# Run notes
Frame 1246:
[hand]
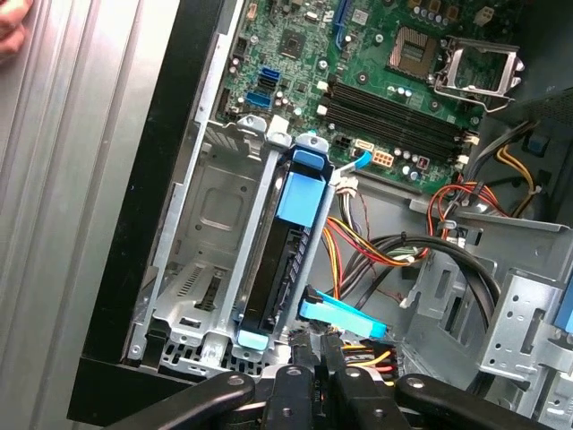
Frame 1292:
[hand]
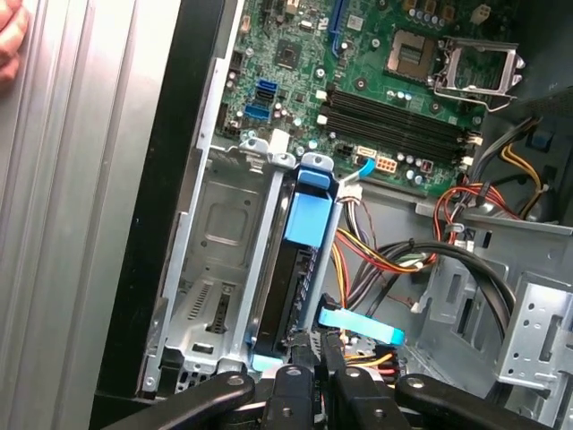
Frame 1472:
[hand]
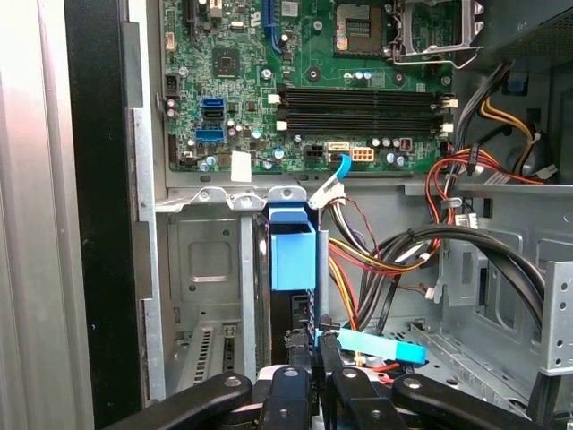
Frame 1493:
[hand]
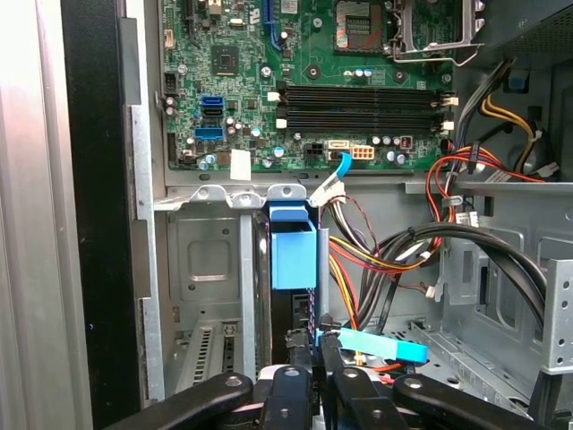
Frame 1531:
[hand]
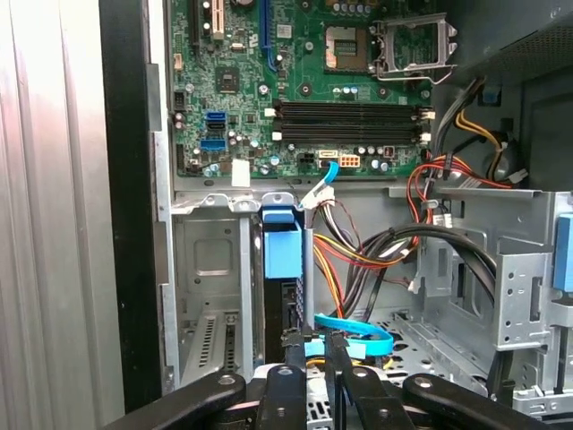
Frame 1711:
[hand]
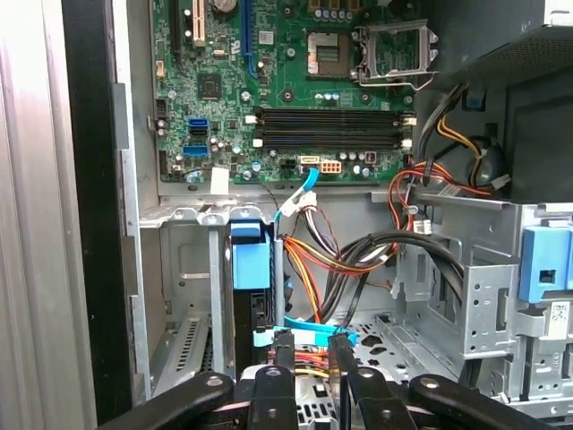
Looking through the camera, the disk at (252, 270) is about 20.9 centimeters away.
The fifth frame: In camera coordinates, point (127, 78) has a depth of 16.7 centimeters.
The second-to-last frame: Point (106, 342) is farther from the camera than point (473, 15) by 5.2 centimeters.
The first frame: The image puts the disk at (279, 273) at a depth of 20.7 centimeters.
